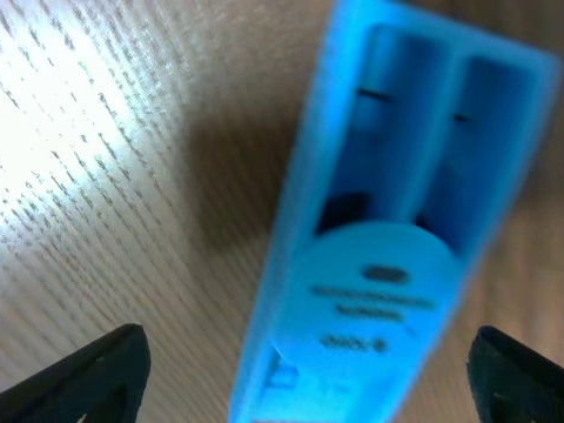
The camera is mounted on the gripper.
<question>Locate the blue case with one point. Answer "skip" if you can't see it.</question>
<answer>398,235</answer>
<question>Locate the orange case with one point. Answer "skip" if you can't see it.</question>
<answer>skip</answer>
